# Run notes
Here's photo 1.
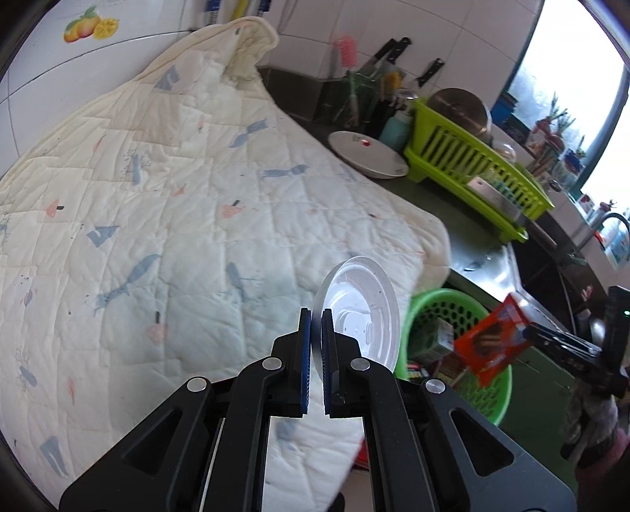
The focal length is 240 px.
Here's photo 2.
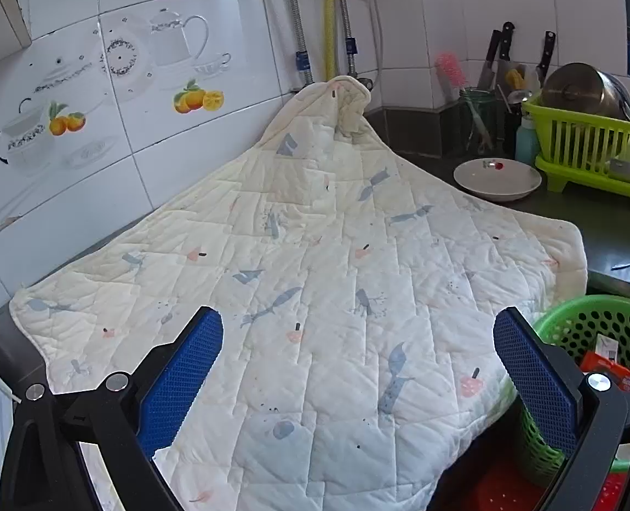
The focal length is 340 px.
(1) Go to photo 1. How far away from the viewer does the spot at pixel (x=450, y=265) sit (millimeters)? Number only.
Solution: 374
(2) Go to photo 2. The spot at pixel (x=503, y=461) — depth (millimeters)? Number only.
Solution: 429
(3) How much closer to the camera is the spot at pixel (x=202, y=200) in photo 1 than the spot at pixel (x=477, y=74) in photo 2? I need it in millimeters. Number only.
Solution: 494
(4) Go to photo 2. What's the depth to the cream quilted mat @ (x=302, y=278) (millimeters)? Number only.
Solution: 503
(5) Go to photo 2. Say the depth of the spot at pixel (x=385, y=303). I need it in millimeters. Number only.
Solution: 423
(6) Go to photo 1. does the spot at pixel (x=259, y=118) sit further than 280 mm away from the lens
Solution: yes
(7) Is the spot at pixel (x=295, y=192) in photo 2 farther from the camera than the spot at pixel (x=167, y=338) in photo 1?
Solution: yes
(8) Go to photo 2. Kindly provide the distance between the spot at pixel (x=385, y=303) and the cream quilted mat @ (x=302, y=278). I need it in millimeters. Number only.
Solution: 138
